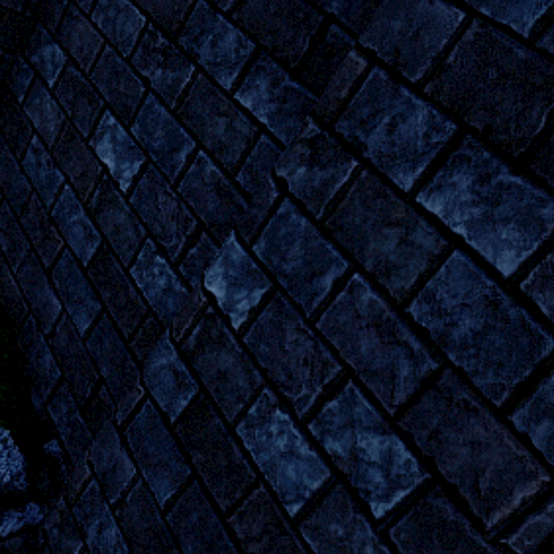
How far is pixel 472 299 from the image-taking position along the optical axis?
1251 mm

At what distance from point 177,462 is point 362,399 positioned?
0.64 m

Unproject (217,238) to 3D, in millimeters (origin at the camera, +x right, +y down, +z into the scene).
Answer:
(-197, -124, 2028)

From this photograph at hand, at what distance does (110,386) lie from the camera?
7.61 feet

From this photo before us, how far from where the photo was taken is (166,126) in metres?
2.24

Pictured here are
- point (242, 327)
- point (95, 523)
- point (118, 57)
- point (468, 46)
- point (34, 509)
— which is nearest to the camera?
point (468, 46)

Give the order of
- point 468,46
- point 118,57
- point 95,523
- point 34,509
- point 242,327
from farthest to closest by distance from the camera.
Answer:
point 118,57
point 34,509
point 95,523
point 242,327
point 468,46

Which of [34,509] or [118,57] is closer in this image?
[34,509]

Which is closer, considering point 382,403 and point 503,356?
point 503,356

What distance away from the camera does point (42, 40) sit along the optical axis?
2869mm

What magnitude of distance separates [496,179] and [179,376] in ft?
3.29

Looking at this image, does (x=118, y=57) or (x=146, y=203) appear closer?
(x=146, y=203)

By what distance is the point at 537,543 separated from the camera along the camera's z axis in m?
1.24

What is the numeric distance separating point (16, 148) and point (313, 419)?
7.17ft

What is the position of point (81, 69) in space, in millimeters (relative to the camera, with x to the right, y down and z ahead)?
(-828, -874, 2632)

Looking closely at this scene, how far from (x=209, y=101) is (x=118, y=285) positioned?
0.76 metres

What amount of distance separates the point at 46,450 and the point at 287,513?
136 centimetres

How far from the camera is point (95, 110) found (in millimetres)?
2540

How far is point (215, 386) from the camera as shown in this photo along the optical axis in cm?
168

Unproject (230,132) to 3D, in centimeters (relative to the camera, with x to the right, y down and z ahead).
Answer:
(-15, -47, 203)

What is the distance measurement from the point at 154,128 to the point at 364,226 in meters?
1.15

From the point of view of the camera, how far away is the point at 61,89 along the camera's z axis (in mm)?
2721

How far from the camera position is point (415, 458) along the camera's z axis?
51.2 inches
